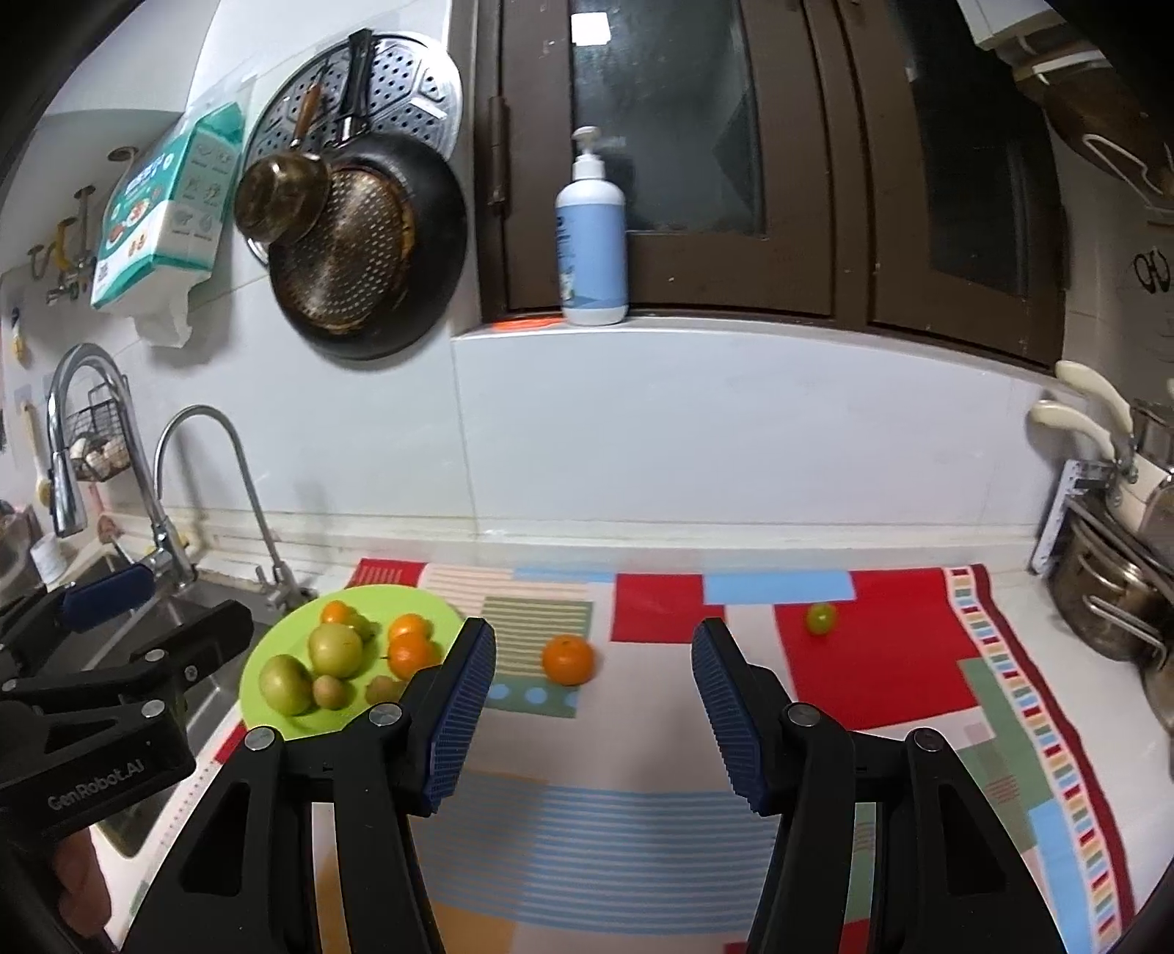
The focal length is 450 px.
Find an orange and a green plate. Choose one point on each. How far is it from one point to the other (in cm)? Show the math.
Orange: at (569, 657), depth ≈ 32.6 cm
Green plate: at (381, 604), depth ≈ 40.3 cm
Gap across the image ≈ 19.1 cm
Depth gap = 40.3 - 32.6 = 7.7 cm
Distance = sqrt(gap across the image^2 + depth gap^2) = sqrt(19.1^2 + 7.7^2) = 20.6 cm
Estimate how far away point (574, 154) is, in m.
0.347
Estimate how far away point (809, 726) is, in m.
0.069
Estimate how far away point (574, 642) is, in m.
0.335
